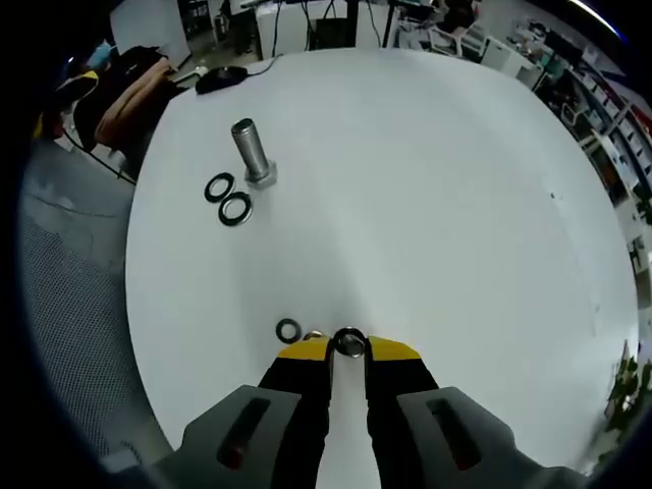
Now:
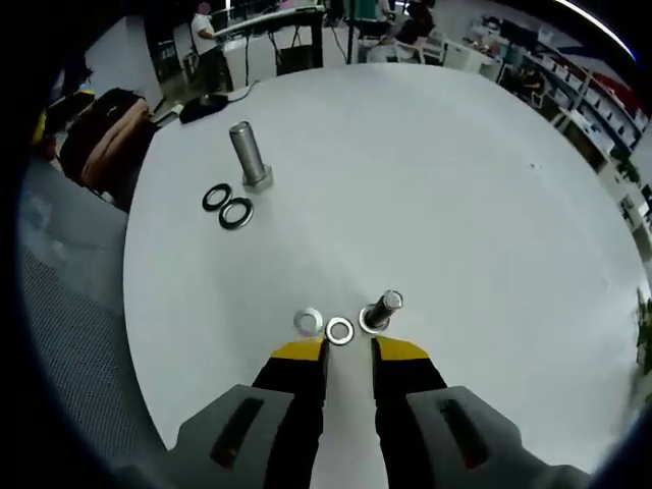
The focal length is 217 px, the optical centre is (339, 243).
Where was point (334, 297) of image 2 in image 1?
[317, 312]
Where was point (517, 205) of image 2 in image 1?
[525, 240]
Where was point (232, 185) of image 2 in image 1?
[235, 177]
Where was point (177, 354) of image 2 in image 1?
[172, 337]
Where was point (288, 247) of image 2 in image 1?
[282, 253]
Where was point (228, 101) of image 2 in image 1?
[247, 74]
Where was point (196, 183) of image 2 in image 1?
[202, 166]
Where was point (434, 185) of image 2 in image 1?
[443, 207]
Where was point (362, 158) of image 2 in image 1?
[373, 163]
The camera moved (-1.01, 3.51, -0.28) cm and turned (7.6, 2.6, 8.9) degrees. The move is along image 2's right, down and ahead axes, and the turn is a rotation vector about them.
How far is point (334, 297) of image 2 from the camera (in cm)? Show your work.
Match in image 1: (317, 312)
Lens distortion: small
Corrected for the turn = (317, 312) rotated by (-7.6, -2.6, -8.9) degrees = (319, 349)
Parallax in y = 349 − 297 = 52 px
Pixels from centre = 349 − 243 = 106 px
Depth = (focal length × move down − pixels from centre × move ahead) ÷ parallax = (217 × 3.51 − 106 × (-0.28)) ÷ 52 = (761.67 − (-29.68)) ÷ 52 = 791.35 ÷ 52 = 15.2 cm
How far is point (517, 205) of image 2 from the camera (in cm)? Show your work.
Match in image 1: (525, 240)
Lens distortion: too large to triangulate
Depth ≈ 19.4 cm
